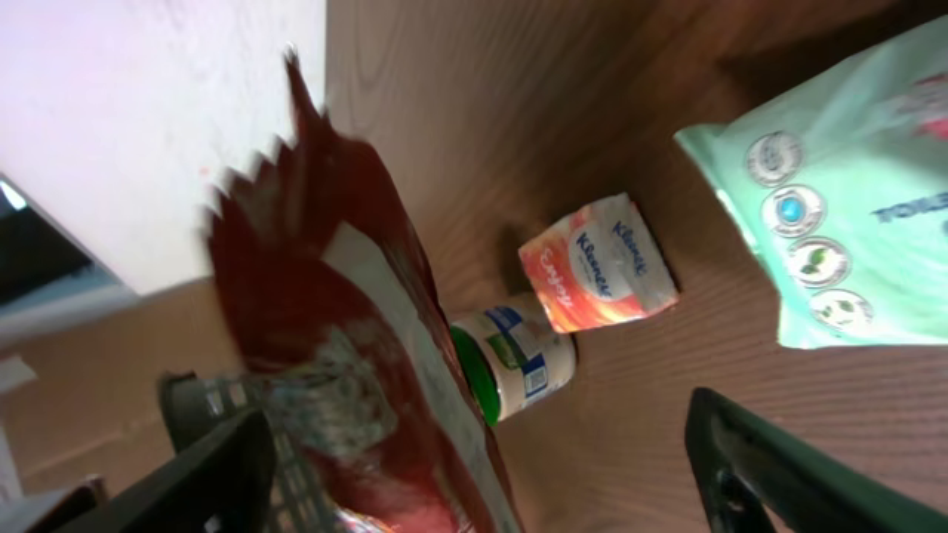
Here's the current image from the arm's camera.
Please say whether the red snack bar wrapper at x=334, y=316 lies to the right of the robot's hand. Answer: No
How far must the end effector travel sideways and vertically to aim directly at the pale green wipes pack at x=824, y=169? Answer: Along its own axes, the gripper should go toward the pale green wipes pack at x=824, y=169 by 0.088 metres right and 0.043 metres up.
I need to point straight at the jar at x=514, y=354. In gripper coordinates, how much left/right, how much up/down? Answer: The sideways and vertical offset from the gripper's axis to the jar at x=514, y=354 is 0.024 metres right and 0.088 metres down.
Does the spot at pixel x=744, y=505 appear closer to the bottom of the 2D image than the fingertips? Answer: Yes.
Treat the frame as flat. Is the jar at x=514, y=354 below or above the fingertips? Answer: The jar at x=514, y=354 appears above the fingertips in the frame.
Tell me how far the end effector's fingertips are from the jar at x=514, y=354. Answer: The jar at x=514, y=354 lies roughly 0.179 metres from the fingertips.
